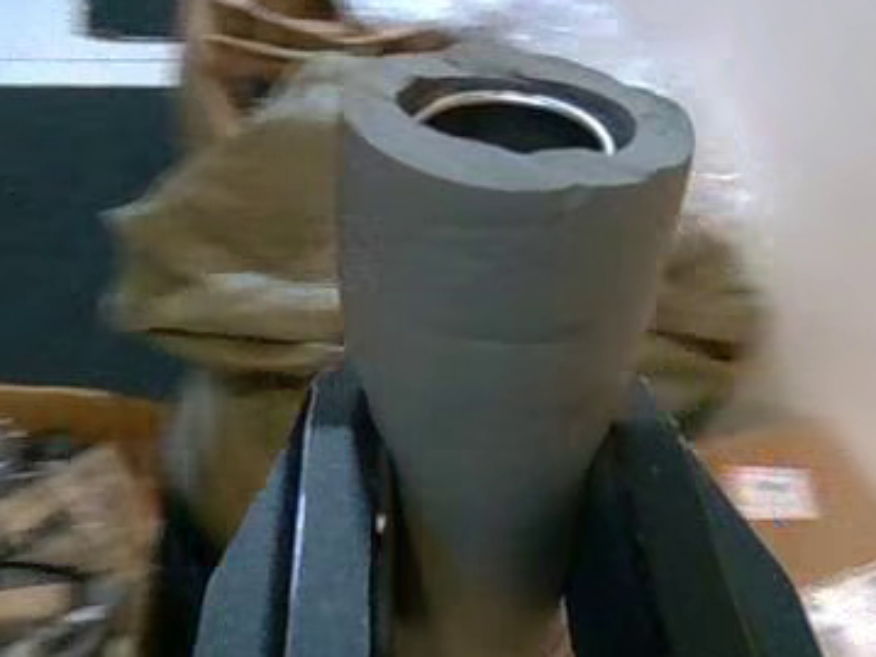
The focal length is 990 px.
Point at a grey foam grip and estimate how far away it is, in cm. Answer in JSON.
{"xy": [499, 267], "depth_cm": 6.8}
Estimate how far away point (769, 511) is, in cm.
83.8
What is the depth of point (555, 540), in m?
0.086
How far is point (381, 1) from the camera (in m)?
1.192
